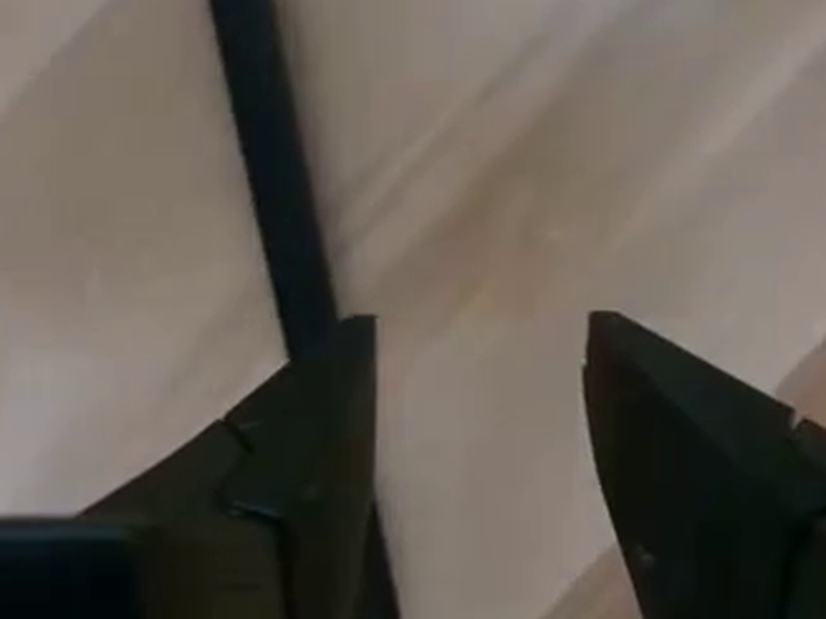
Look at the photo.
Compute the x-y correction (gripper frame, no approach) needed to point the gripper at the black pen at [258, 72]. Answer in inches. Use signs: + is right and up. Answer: [-1.4, 1.3]
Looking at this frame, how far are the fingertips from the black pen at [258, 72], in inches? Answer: 2.3
